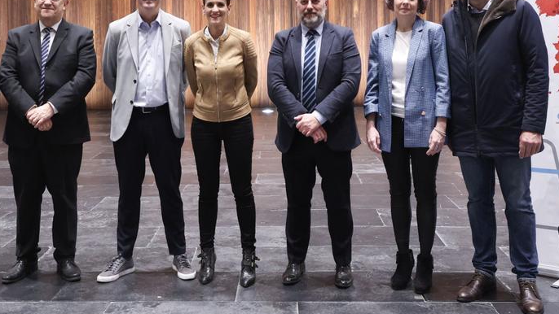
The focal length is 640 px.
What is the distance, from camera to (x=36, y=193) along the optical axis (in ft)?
9.96

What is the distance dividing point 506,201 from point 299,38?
1125 millimetres

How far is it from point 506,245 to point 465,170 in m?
1.01

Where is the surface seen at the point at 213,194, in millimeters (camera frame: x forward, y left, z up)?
(3074, 317, -177)

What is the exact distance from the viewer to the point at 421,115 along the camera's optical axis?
9.17 feet

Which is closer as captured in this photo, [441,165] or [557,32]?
[557,32]

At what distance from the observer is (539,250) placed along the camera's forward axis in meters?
3.17

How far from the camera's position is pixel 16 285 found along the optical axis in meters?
2.89

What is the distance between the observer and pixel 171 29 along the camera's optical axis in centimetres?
301

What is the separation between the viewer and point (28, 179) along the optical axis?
3.00 metres

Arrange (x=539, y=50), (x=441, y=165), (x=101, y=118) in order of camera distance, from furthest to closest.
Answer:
(x=101, y=118)
(x=441, y=165)
(x=539, y=50)

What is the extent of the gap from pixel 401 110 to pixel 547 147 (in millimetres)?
766

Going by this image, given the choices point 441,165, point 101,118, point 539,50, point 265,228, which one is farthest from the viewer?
point 101,118

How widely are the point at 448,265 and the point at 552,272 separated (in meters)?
0.46

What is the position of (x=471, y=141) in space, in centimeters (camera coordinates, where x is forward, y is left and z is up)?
(278, -79, 7)

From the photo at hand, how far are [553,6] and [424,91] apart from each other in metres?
0.77

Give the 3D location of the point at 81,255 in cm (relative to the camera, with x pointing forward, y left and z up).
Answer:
(342, 108, -54)

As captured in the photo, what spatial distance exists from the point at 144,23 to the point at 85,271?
4.14 feet

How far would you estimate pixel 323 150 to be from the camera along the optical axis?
2.92 metres

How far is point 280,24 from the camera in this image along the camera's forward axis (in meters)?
11.1

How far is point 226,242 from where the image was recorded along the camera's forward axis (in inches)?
147

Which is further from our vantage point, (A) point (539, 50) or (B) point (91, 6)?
(B) point (91, 6)

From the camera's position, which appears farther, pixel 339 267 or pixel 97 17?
pixel 97 17
